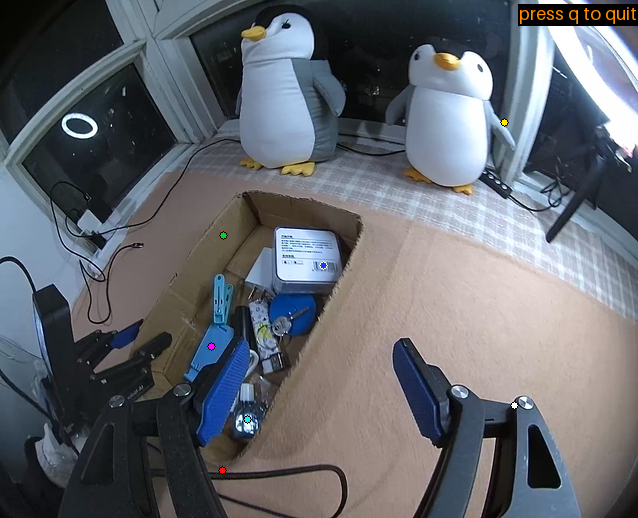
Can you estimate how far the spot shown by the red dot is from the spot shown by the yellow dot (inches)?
22.8
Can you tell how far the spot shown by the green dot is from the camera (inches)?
11.2
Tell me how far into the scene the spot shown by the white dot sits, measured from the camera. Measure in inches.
2.4
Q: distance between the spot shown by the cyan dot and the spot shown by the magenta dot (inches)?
3.5
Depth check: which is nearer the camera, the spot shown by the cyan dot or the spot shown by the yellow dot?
spot shown by the cyan dot
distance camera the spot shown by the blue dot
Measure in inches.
9.4
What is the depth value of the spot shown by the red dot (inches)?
7.3
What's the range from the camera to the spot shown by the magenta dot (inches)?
9.7
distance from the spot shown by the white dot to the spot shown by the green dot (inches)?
12.3
